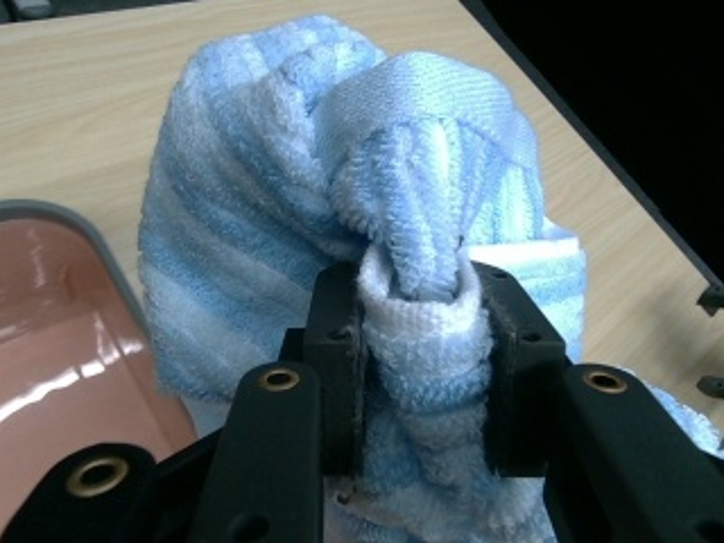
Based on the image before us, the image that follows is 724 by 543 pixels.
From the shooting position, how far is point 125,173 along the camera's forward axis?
358 millimetres

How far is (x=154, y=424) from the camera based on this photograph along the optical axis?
28.9cm

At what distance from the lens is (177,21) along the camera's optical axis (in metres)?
0.44

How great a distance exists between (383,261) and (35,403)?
0.28m

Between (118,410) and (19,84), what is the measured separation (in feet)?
0.84

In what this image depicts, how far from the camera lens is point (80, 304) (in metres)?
0.30

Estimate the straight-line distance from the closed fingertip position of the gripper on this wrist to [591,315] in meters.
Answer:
0.39

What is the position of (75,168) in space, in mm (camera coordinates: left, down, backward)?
(202, -73, -348)

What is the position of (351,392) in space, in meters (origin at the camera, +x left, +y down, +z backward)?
(0.001, 0.018, -0.075)

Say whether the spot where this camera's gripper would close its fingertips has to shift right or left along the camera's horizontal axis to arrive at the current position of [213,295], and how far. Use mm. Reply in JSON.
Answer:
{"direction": "left", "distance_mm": 45}

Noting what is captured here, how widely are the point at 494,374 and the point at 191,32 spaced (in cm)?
46.6

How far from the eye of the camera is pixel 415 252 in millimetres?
81

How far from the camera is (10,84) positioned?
0.36 metres

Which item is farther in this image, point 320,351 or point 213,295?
point 213,295

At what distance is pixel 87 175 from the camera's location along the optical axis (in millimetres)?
349

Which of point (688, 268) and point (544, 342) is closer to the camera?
point (544, 342)

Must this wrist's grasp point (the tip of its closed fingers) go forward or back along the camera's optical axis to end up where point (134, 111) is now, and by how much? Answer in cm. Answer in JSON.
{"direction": "forward", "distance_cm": 27.2}

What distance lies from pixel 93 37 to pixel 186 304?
39.8 cm

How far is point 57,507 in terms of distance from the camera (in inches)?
2.02

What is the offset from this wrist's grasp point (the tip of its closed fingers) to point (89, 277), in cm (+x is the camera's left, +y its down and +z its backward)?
(16.3, -0.4, -16.2)

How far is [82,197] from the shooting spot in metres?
0.34

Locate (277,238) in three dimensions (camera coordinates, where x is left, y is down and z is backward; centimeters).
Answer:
(1.8, -0.7, -10.4)

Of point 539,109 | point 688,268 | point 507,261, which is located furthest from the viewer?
point 539,109

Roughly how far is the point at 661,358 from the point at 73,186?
0.51 meters

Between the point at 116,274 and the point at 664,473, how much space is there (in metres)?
0.24

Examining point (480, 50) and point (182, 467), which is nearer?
point (182, 467)

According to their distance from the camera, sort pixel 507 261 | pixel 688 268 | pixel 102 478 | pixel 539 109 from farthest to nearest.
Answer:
pixel 539 109, pixel 688 268, pixel 507 261, pixel 102 478
